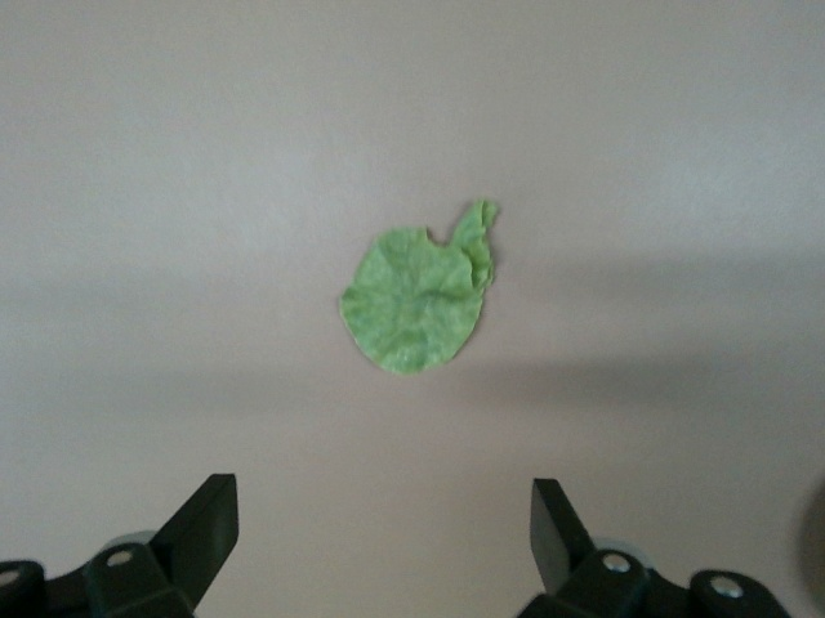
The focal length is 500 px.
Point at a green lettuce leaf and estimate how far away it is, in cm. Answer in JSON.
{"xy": [410, 305], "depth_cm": 39.4}
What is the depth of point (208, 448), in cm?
43.5
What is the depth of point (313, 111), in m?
0.379
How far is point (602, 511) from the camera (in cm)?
41.3
